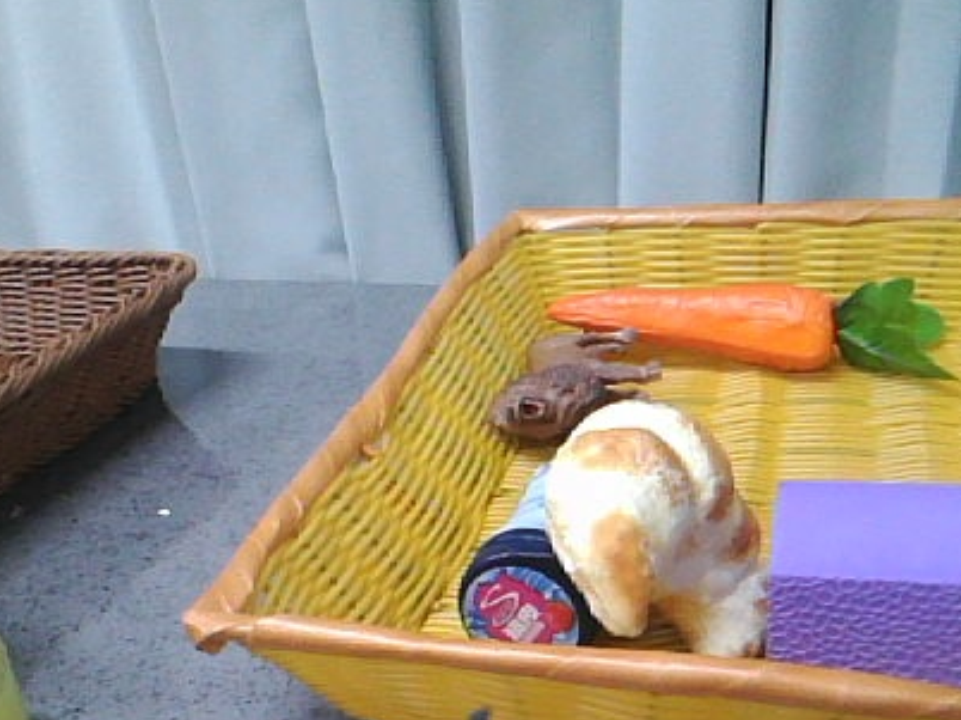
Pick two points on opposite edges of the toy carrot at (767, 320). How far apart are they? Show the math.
True size ~ 19.0 cm
Endpoints: (551, 309), (942, 329)
Size in pixels = sqrt((942 - 551)**2 + (329 - 309)**2) = 392 px
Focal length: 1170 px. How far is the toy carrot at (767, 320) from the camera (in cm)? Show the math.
Distance from the camera = focal length * true size / size in pixels = 1170 * 19.0 / 392 = 56.7 cm
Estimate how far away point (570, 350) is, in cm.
56.3
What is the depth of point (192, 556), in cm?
50.7
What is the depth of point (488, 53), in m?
0.723
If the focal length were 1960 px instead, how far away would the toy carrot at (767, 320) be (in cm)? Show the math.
Distance from the camera = focal length * true size / size in pixels = 1960 * 19.0 / 392 = 95.0 cm
